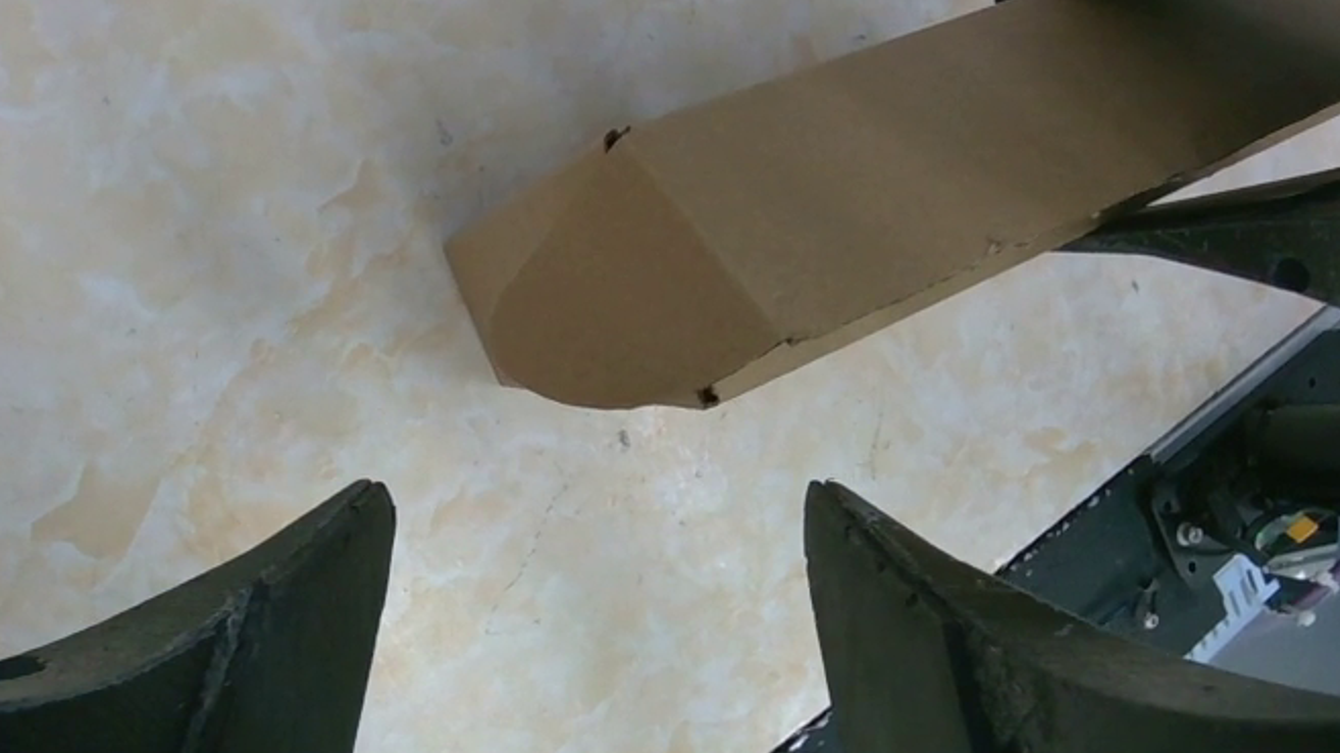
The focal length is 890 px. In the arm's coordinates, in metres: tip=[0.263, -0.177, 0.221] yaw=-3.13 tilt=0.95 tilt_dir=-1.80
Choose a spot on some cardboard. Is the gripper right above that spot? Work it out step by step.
Cardboard: at (788, 213)
Spot straight below the gripper: (427, 459)
Gap right in the image ≈ 0.042 m
Gap up in the image ≈ 0.056 m
Image right, in the arm's axes = (cos(yaw), sin(yaw)) = (cos(-3.13), sin(-3.13)) = (-1.000, -0.012)
Image up, in the arm's axes = (-sin(yaw), cos(yaw)) = (0.012, -1.000)
Move = gap right * image right + gap up * image up = 0.042 * (-1.000, -0.012) + 0.056 * (0.012, -1.000) = (-0.041, -0.057) m
Target = tip + move = (0.263, -0.177) + (-0.041, -0.057) = (0.222, -0.234) m
Distance to move = sqrt((-0.041)^2 + (-0.057)^2) = 0.070 m
Lined up (within 0.02 m)? 0.070 >= 0.02, so no
